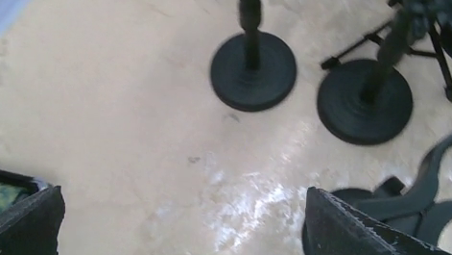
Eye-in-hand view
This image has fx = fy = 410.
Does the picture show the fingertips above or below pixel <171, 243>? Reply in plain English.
In the picture, the fingertips are above pixel <171, 243>.

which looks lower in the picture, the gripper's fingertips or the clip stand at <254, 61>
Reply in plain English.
The gripper's fingertips are lower in the picture.

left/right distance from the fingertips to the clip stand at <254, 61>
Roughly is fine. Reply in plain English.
From here, 0.07 metres right.

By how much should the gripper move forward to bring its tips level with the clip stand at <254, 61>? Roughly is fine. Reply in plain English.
Around 0.31 metres forward.

